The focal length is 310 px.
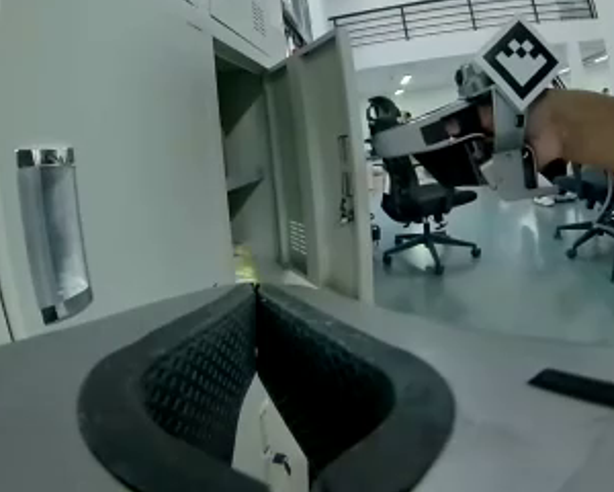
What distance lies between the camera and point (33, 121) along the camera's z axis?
0.439 ft

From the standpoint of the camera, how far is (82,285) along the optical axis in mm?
187

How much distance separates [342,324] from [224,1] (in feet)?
1.59

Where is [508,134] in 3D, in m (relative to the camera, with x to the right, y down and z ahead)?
(0.179, -0.084, 0.240)

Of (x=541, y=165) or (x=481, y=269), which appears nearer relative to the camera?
(x=541, y=165)

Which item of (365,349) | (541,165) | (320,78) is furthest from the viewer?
(320,78)

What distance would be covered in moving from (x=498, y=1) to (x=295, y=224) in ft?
26.60

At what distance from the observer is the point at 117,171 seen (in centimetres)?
20.9

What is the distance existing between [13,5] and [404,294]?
2.19 m

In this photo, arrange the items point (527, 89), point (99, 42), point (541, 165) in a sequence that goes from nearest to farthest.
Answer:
point (99, 42) < point (527, 89) < point (541, 165)

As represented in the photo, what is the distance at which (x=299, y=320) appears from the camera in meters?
0.10

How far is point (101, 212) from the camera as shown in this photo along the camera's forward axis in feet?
0.65

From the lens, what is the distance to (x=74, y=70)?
15.2 cm

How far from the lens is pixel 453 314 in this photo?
1.85m

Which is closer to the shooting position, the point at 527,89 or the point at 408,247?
the point at 527,89

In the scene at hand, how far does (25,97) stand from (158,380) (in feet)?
0.60

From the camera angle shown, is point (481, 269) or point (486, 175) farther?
point (481, 269)

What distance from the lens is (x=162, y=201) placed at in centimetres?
26.7

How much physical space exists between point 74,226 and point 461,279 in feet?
7.57

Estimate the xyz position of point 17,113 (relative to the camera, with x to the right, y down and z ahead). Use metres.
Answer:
(-0.169, -0.064, 0.122)

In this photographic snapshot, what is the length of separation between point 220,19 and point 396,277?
2.13 m

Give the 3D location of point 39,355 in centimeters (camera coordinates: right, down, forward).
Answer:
(-6.0, 3.1, 6.0)

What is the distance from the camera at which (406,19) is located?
221.66 inches
